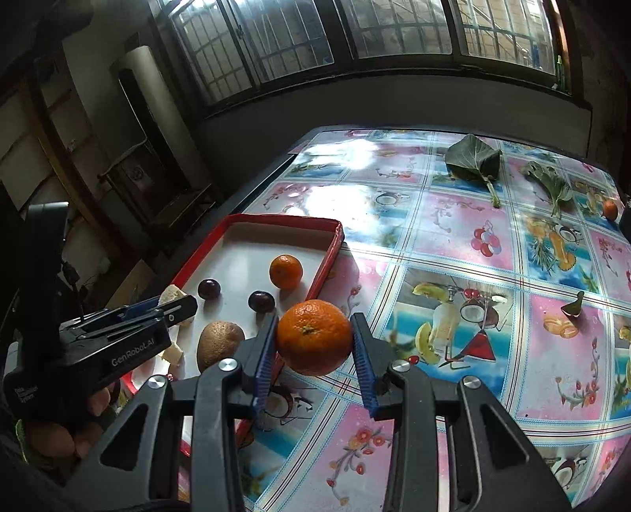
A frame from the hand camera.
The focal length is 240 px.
pixel (131,338) camera distance - 98 millimeters.
nearer to lens (pixel (435,188) / pixel (314,419)) - Pixel (314,419).
proximity winner pixel (406,215) vs pixel (413,83) - Pixel (406,215).
farther of pixel (291,406) and pixel (177,125) - Pixel (177,125).
measured distance pixel (314,419) to pixel (435,188) - 332 millimeters.
